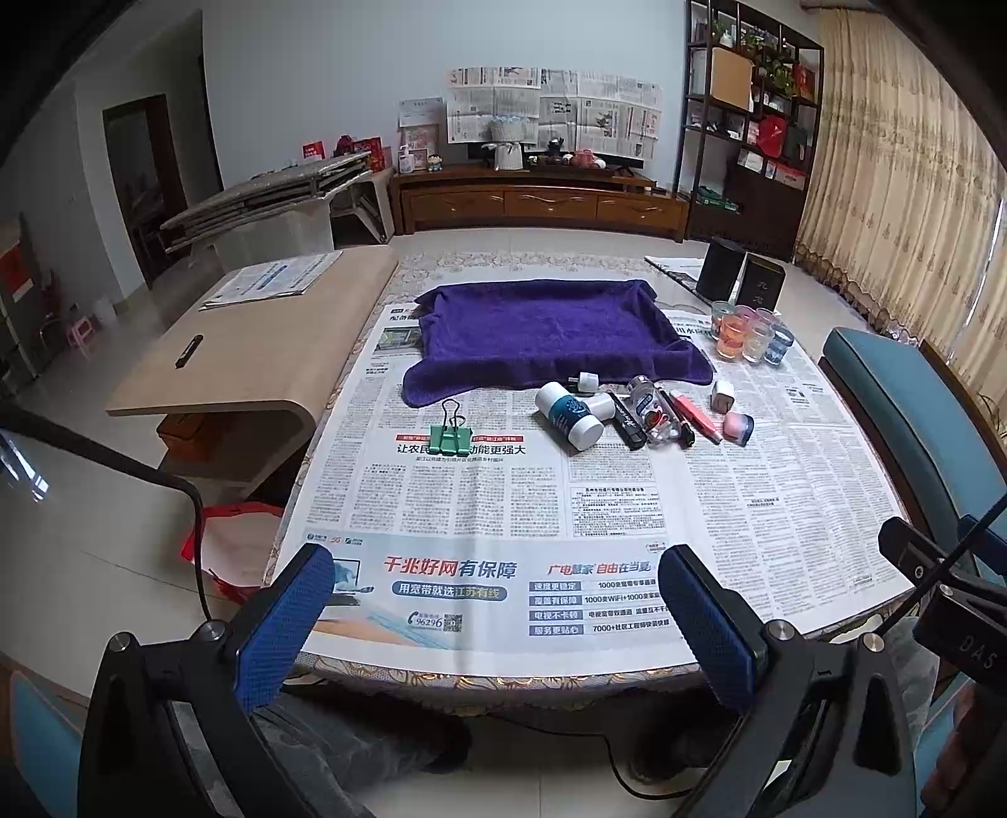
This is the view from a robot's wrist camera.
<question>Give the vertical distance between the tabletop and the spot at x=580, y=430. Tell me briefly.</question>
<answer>The spot at x=580, y=430 is 28 millimetres above the tabletop.</answer>
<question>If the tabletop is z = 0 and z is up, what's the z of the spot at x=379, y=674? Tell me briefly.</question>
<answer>Measured up from the tabletop, the spot at x=379, y=674 is at 0 millimetres.</answer>
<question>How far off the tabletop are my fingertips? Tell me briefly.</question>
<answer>The tool tip's height over the tabletop is 173 millimetres.</answer>
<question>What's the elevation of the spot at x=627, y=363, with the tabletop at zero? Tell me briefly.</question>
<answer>Relative to the tabletop, the height of the spot at x=627, y=363 is 25 millimetres.</answer>
